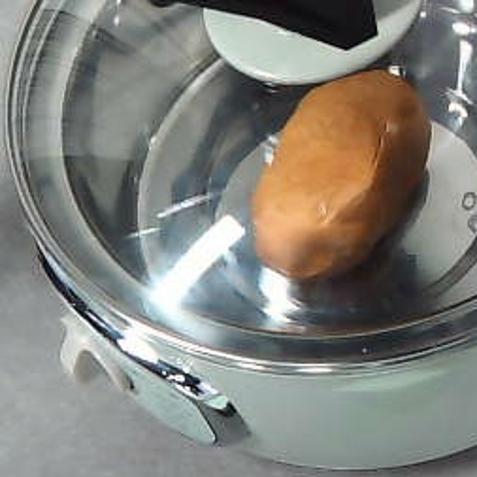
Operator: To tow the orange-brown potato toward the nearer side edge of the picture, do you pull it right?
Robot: Yes.
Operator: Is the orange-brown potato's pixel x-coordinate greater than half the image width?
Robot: Yes.
